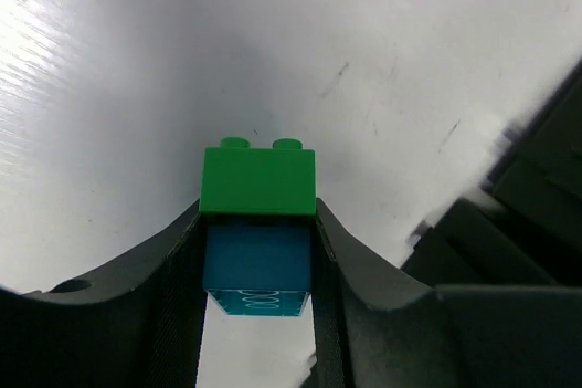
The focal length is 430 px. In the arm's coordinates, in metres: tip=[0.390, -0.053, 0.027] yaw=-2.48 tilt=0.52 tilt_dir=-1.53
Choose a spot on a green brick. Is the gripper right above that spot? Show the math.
Green brick: at (251, 181)
Where the gripper would land: (260, 203)
Offset right in the image ≈ -0.009 m
Offset up in the image ≈ 0.023 m
Image right, in the arm's axes = (cos(yaw), sin(yaw)) = (cos(-2.48), sin(-2.48)) = (-0.789, -0.614)
Image up, in the arm's axes = (-sin(yaw), cos(yaw)) = (0.614, -0.789)
Move = offset right · image right + offset up · image up = -0.009 · (-0.789, -0.614) + 0.023 · (0.614, -0.789) = (0.021, -0.013) m
Goal = tip + move = (0.390, -0.053) + (0.021, -0.013) = (0.411, -0.066) m
Length of the move = √(0.021² + (-0.013)²) = 0.025 m
Lined up (within 0.02 m)? 0.025 ≥ 0.02, so no
